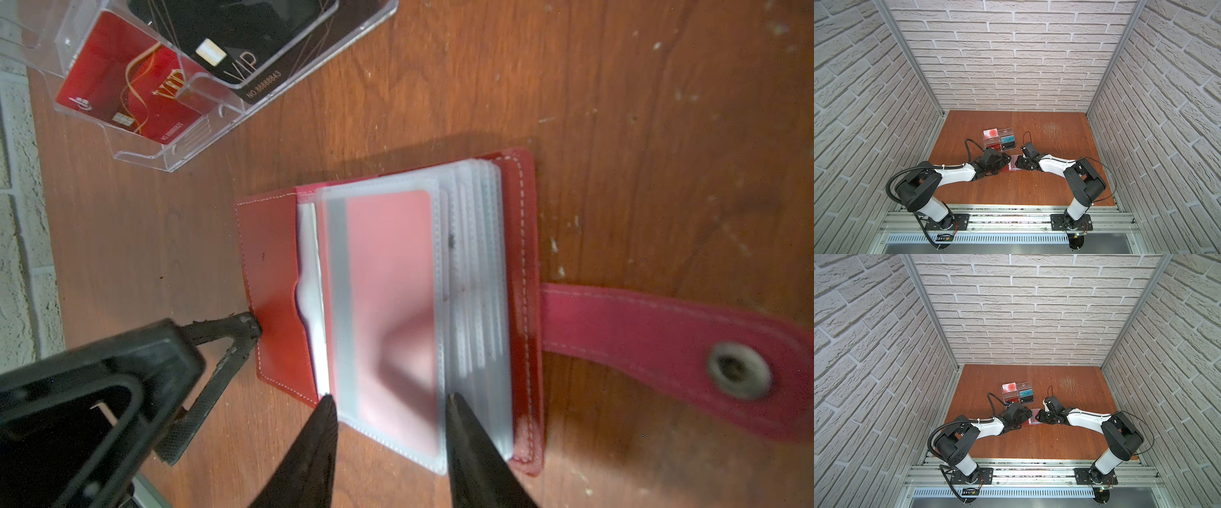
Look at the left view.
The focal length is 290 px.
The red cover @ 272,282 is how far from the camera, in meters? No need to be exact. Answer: About 0.15 meters from the camera.
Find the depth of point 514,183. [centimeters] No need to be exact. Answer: Looks like 9 centimeters.
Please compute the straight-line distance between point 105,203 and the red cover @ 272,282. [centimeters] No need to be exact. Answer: 27 centimeters or so.
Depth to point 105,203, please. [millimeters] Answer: Roughly 285 millimeters from the viewpoint.
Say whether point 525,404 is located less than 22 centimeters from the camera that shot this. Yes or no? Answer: Yes
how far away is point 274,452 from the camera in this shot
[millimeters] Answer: It's 183 millimeters away.
